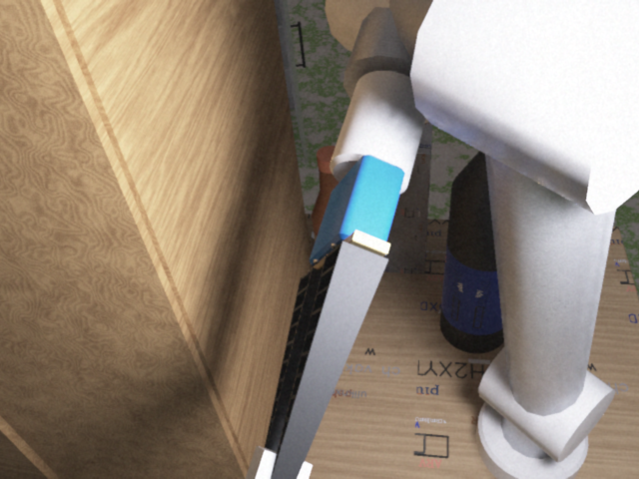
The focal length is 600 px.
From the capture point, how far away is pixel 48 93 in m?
0.267

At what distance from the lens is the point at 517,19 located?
228 mm

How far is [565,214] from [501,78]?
8.9cm

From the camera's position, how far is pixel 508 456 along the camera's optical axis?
0.609 meters

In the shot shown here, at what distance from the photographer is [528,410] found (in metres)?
0.539

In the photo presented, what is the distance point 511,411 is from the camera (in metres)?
0.560

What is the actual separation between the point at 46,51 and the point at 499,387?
18.75 inches

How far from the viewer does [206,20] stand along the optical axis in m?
0.414

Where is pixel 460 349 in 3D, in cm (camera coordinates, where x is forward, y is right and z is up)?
(74.5, 17.9, -14.0)

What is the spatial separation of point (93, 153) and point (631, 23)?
0.236 metres

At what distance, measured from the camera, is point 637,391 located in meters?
0.682

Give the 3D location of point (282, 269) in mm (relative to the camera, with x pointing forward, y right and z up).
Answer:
(680, -42, -35)

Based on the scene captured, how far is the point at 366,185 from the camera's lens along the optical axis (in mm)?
315

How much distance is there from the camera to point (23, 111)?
27.6cm

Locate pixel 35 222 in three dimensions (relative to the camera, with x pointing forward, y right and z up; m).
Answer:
(0.328, -0.152, 0.009)

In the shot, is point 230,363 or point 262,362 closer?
point 230,363

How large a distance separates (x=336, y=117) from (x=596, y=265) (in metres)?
2.276

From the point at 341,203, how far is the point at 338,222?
0.016m

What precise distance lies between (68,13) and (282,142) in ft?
1.395

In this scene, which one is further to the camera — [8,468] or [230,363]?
[8,468]
